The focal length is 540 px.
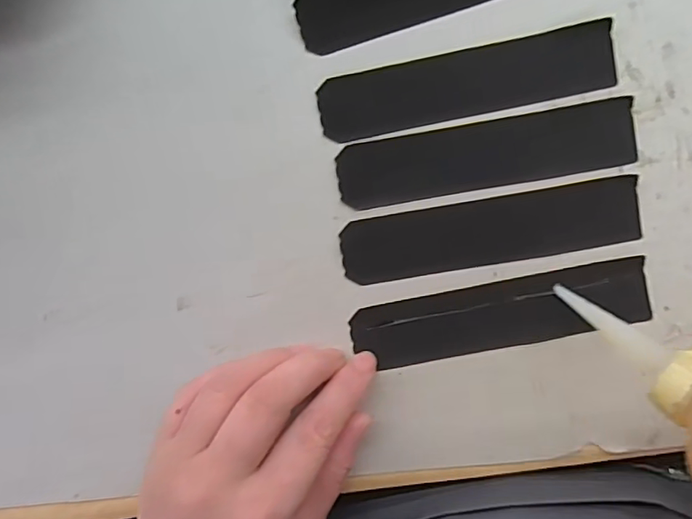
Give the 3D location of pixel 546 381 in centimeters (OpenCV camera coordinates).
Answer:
(9.8, 5.9, 26.4)

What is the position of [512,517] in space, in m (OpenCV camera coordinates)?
(0.076, 0.118, 0.247)

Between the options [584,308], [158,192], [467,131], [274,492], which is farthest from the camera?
[158,192]

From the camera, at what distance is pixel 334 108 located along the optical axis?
10.40 inches

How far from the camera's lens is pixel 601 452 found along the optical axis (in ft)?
0.84

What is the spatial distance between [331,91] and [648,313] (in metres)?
0.18

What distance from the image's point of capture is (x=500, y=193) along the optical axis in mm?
269

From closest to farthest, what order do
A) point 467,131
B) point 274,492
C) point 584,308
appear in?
point 274,492, point 584,308, point 467,131

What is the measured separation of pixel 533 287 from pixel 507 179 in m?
0.06

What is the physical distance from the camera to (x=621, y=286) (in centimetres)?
25.7

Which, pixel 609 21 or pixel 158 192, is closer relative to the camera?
pixel 609 21

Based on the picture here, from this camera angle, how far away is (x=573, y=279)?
0.26 metres

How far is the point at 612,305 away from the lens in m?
0.26

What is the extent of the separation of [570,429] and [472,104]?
0.16 meters

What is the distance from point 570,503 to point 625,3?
9.27 inches

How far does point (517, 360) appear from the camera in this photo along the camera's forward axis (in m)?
0.27

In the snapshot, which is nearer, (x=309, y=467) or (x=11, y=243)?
(x=309, y=467)

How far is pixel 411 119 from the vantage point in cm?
26.6

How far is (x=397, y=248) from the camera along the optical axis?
0.27 metres

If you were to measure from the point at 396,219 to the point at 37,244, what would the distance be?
26.8 cm

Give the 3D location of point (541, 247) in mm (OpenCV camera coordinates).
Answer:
(96, -6, 266)

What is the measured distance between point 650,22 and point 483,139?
0.09m

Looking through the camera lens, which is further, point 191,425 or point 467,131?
point 467,131
